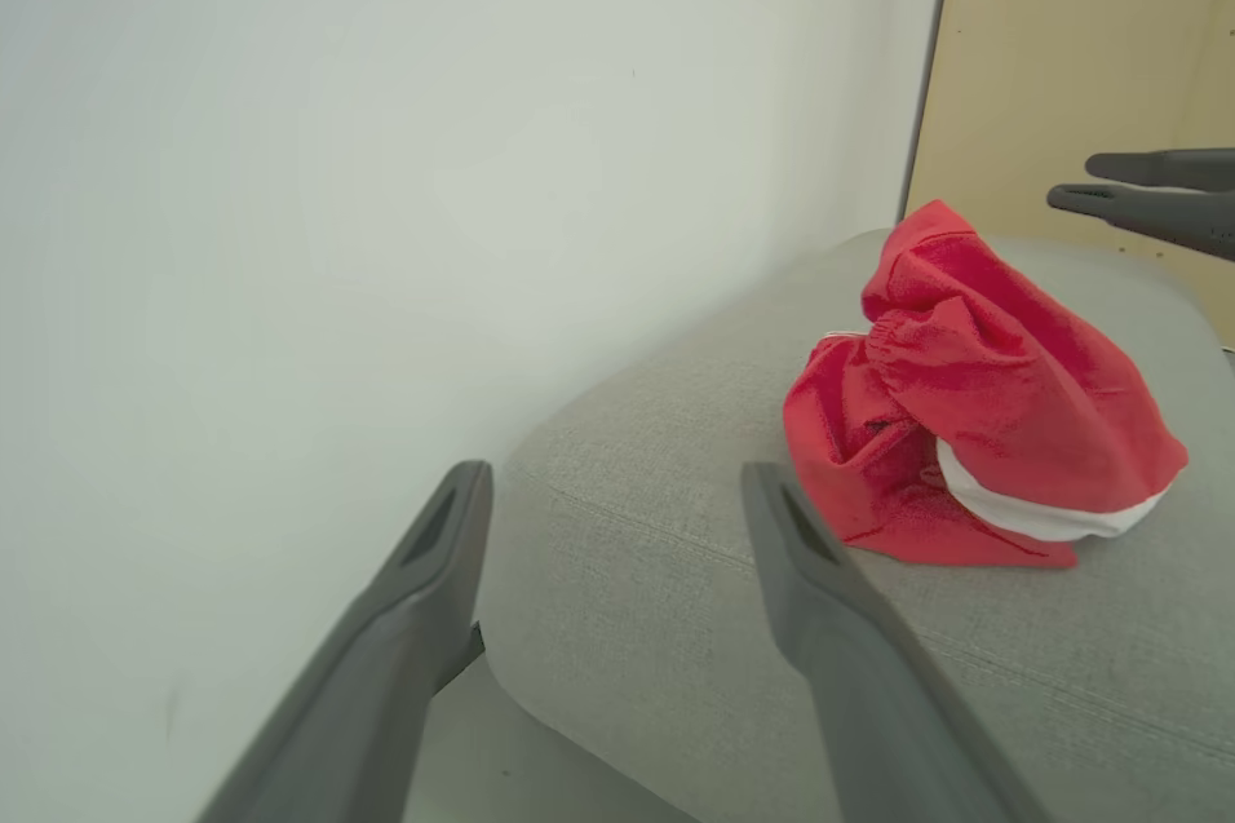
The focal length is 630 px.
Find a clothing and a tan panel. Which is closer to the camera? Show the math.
Clothing: pixel (968, 381), depth ≈ 28.8 cm
Tan panel: pixel (1096, 60), depth ≈ 130.6 cm
Depths: 28.8 < 130.6
Answer: clothing
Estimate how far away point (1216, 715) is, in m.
0.261
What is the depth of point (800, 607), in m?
0.079
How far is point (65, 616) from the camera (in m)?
0.351
